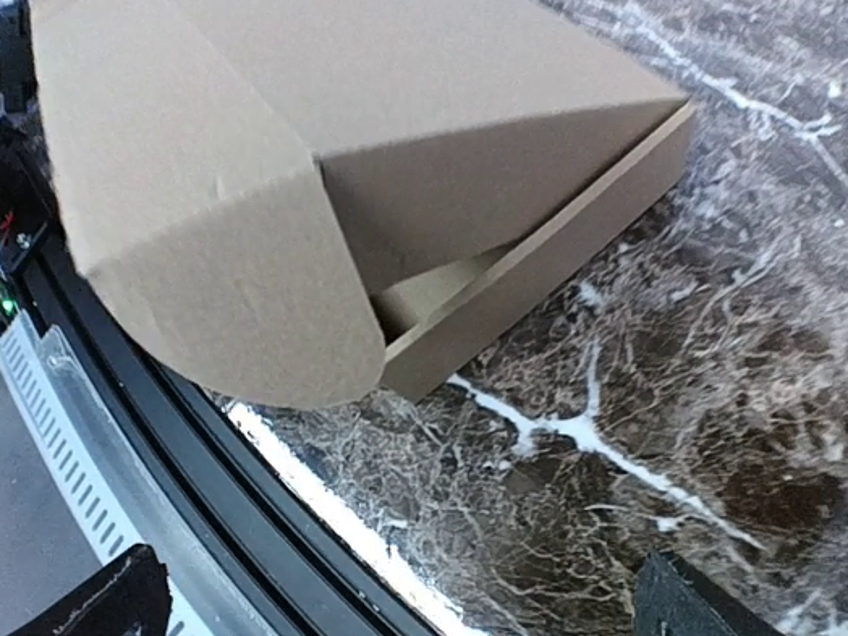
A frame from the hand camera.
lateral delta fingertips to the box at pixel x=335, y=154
16 millimeters to the left
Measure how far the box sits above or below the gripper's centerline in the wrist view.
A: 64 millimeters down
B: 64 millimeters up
B: 64 millimeters up
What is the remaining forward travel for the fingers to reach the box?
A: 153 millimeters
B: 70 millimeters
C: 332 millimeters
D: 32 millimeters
B: 70 millimeters
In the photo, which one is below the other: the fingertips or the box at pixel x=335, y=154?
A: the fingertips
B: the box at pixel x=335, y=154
A: the fingertips
